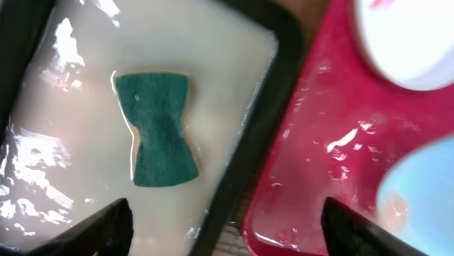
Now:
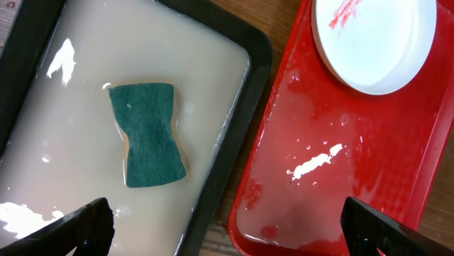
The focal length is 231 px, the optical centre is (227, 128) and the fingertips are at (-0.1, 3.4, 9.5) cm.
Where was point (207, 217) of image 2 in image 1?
[221, 220]
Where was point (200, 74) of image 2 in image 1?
[219, 62]
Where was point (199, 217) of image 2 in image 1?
[213, 219]
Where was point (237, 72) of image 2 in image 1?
[262, 60]
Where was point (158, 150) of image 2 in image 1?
[168, 148]
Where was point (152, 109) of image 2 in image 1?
[162, 103]
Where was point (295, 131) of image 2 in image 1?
[322, 129]
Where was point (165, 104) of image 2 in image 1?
[177, 98]
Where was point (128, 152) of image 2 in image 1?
[138, 147]
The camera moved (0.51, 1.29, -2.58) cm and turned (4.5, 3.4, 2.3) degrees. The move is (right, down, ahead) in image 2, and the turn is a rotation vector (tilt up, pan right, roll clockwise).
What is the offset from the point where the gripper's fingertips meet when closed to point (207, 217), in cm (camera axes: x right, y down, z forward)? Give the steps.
In image 1: (221, 220)
Lens distortion: small
With the camera's turn undone = (221, 220) rotated by (-4.5, -3.4, -2.3) degrees = (211, 243)
Parallax in y = 243 - 217 = 26 px
Pixels from centre = 243 - 128 = 115 px
Depth = (focal length · move down - pixels from centre · move ahead) / parallax = (231 · 1.29 - 115 · (-2.58)) / 26 = (297.99 - (-296.7)) / 26 = 594.69 / 26 = 22.9 cm
Right of the camera = (x - centre x) · depth / focal length = (207 - 227) · 22.9 / 231 = -2.0 cm
Down from the camera = (y - centre y) · depth / focal length = (217 - 128) · 22.9 / 231 = 8.8 cm
From the fingertips = (right, down, depth) - fingertips = (-2.0, 8.8, 22.9) - (-0.1, 3.4, 9.5) = (-1.9, 5.4, 13.4) cm
Between the fingers? no
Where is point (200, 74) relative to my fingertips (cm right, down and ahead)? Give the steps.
In image 1: (219, 62)
Lens distortion: small
With the camera's turn undone = (219, 62) rotated by (-4.5, -3.4, -2.3) degrees = (203, 82)
Parallax in y = 82 - 74 = 8 px, too small to triangulate
Depth by eye ≈ 23.1 cm
Right of the camera = (x - centre x) · depth / focal length = (200 - 227) · 23.1 / 231 = -2.7 cm
Down from the camera = (y - centre y) · depth / focal length = (74 - 128) · 23.1 / 231 = -5.4 cm
From the fingertips = (right, down, depth) - fingertips = (-2.7, -5.4, 23.1) - (-0.1, 3.4, 9.5) = (-2.6, -8.8, 13.6) cm
Between the fingers? no
